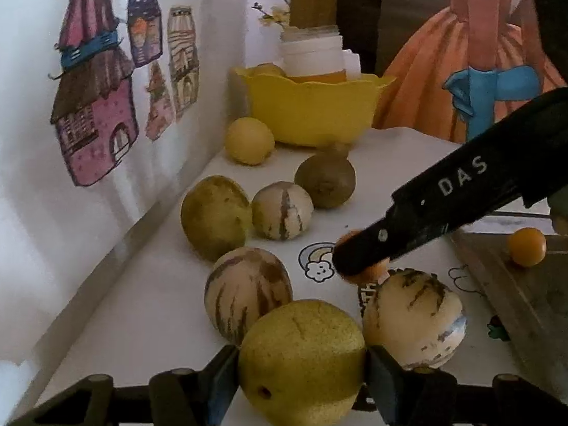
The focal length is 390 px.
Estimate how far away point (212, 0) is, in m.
0.34
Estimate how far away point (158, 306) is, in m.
0.22
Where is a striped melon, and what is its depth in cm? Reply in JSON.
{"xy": [282, 211], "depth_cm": 28.1}
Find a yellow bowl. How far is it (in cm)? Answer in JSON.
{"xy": [312, 110], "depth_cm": 43.6}
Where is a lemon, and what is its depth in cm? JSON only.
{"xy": [249, 141], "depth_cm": 41.3}
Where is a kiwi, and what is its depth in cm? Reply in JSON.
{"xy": [326, 180], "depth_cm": 32.6}
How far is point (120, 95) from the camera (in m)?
0.20
